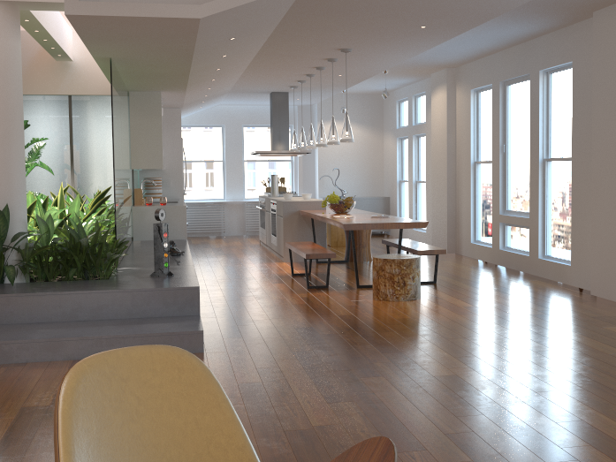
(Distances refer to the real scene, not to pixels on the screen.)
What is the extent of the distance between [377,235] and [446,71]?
4.41 metres

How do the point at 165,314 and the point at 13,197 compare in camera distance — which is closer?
the point at 165,314

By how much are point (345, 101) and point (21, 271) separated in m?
9.60

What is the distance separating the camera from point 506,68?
9.56m

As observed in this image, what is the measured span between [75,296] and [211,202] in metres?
9.36

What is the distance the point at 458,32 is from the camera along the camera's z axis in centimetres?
735

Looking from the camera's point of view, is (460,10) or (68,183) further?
(68,183)

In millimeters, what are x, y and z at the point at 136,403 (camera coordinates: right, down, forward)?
(-461, 464, 2132)

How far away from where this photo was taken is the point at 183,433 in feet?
7.05

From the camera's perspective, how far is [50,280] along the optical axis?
6533mm

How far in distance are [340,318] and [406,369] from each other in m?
1.75

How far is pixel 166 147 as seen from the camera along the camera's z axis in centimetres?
1251

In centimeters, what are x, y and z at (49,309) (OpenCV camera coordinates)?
(-188, 57, 577)

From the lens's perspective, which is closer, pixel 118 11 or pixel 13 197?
pixel 118 11

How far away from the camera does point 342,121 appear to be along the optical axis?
593 inches

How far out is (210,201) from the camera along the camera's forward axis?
15.1 m

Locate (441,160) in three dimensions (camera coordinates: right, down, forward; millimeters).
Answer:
(1993, -1055, 11627)

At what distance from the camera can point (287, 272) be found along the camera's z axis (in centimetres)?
959

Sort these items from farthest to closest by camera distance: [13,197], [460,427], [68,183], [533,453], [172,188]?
[172,188]
[68,183]
[13,197]
[460,427]
[533,453]

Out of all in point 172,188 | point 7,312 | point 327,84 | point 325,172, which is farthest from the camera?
point 325,172

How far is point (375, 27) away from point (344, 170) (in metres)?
8.07

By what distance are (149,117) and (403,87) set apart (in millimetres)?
5398

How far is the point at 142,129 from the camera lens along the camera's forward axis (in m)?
10.00
